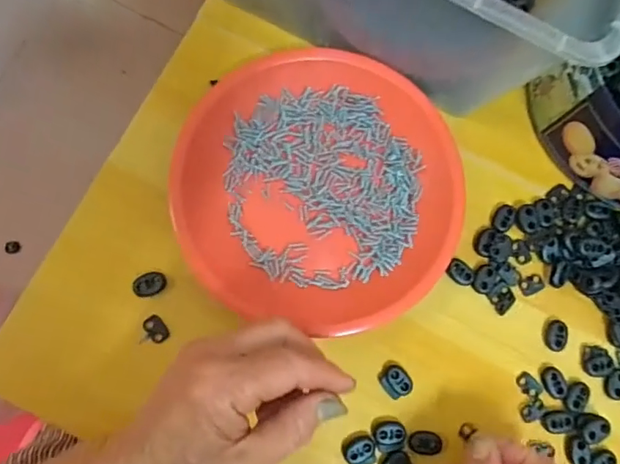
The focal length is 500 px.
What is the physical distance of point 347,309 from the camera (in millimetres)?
339

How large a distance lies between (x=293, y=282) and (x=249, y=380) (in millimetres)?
116

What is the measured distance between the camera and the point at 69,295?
1.083 ft

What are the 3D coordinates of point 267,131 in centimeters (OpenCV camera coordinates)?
(-3.1, -7.3, 36.4)

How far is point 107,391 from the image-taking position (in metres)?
0.322

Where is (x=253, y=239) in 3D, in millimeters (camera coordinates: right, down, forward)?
(-39, 5, 351)

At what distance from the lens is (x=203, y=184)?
13.52 inches

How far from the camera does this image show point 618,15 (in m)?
0.251

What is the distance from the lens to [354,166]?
0.367 meters

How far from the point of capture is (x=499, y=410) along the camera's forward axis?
0.350 metres

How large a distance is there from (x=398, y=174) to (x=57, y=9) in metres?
0.757

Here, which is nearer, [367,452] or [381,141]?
[367,452]

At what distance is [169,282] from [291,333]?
110mm

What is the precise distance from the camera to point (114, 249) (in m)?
0.341

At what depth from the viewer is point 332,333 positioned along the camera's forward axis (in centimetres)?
33.0

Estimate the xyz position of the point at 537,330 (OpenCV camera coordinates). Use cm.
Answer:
(16.4, 7.1, 36.3)

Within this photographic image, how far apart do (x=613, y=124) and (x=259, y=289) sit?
25.2 centimetres

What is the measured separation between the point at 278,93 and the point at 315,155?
0.169 feet

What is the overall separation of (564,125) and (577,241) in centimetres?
8.3
